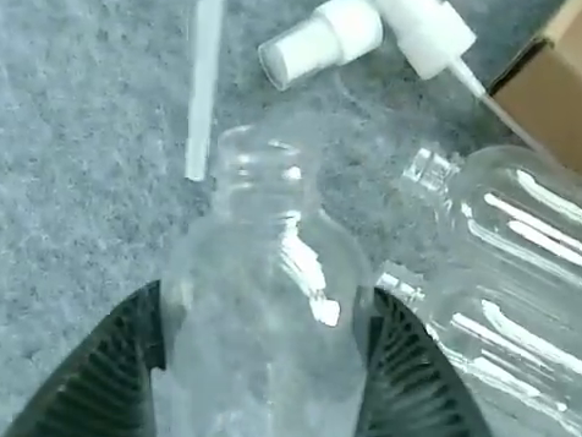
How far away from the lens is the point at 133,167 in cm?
19.2

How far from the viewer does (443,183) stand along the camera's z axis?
20.2 centimetres

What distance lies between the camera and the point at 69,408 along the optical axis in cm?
8.6

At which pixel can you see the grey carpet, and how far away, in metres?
(22,148), 0.190 metres

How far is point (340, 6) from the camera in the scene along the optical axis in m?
0.193

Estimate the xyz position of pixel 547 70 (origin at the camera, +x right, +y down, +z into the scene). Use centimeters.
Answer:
(8.2, -4.7, 17.7)

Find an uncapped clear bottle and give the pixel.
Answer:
[267, 260]

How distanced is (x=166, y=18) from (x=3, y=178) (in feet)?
0.271

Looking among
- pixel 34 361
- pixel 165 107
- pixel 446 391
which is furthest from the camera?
pixel 165 107

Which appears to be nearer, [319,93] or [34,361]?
[34,361]

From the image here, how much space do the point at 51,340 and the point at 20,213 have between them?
4.4 cm

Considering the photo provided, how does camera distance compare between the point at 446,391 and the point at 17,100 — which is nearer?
the point at 446,391

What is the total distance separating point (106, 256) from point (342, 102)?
10.1 cm

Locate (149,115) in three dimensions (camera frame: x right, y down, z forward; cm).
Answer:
(-5.1, -3.7, 19.7)

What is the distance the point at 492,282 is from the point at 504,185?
0.117ft

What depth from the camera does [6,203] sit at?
0.608 ft

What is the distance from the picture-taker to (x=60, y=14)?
0.201m

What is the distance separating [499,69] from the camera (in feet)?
0.706

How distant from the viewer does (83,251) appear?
0.604 feet
